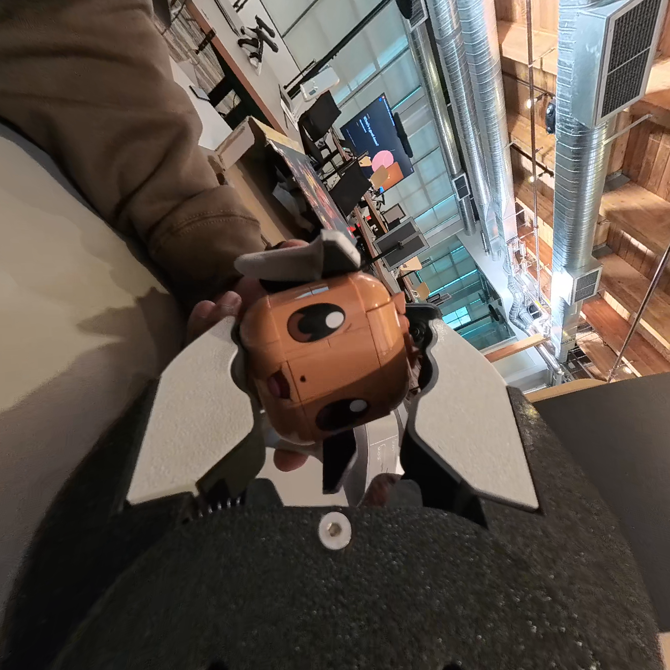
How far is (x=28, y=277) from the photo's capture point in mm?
155

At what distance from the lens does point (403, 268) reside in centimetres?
300.3

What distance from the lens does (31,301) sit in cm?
15.2

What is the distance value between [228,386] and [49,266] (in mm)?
170

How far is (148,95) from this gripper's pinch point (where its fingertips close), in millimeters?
215

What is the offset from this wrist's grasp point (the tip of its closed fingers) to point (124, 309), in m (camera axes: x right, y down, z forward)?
(-0.145, -0.009, 0.050)

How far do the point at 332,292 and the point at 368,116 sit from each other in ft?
19.019

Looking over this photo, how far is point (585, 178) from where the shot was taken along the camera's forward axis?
2.632 metres

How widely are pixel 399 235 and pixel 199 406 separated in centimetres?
201.7

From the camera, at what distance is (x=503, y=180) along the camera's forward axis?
475.9cm

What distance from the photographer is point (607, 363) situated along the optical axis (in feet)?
15.590

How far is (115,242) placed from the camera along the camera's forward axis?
21.3 cm

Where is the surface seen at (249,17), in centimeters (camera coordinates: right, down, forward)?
(-125.6, -467.9, 413.9)

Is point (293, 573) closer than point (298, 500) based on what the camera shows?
Yes

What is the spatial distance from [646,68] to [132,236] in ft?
10.767

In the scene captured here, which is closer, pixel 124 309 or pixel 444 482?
pixel 444 482

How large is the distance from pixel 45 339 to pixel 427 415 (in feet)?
0.638

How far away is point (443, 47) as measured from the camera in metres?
3.937

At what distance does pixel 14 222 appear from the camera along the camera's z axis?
0.162m

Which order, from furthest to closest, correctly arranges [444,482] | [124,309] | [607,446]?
[607,446]
[124,309]
[444,482]

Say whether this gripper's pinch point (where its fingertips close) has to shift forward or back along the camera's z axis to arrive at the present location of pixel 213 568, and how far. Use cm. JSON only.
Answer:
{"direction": "back", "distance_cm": 9.9}

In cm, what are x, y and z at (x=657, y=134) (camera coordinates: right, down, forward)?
(303.7, -188.6, 264.9)

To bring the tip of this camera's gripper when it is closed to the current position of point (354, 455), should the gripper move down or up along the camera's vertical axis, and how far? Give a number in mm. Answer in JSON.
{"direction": "down", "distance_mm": 60}

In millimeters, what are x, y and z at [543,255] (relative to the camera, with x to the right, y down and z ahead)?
(3684, -1403, 4967)

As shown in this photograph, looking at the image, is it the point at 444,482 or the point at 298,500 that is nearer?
the point at 444,482

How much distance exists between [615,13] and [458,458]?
291.5 centimetres

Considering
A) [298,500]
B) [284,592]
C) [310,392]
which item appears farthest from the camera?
[298,500]
